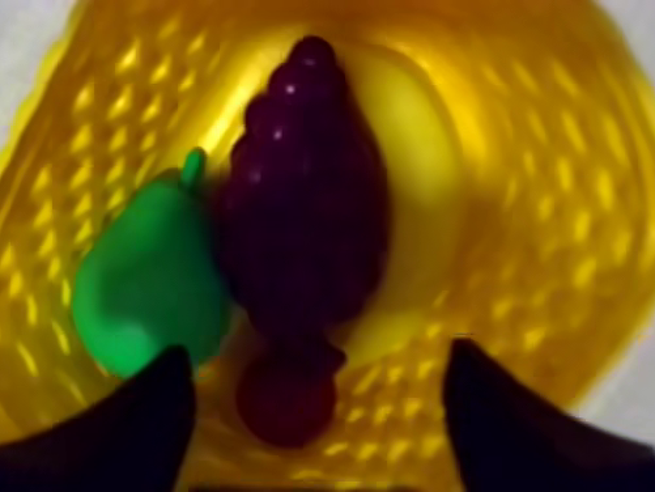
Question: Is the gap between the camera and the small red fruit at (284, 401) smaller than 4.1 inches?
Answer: No

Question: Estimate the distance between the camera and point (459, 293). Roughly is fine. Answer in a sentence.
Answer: That's 8 inches.

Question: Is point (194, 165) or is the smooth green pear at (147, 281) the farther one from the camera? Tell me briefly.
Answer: Point (194, 165), I'd say.

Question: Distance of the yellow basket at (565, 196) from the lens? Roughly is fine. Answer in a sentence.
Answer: I'd estimate 7 inches.

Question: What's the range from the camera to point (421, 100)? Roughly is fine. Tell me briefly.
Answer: About 7 inches from the camera.

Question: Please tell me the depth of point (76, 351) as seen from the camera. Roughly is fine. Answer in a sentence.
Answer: That's 7 inches.

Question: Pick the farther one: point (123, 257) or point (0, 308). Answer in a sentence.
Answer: That's point (123, 257).

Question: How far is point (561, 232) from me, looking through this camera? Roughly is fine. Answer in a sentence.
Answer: I'd say 7 inches.

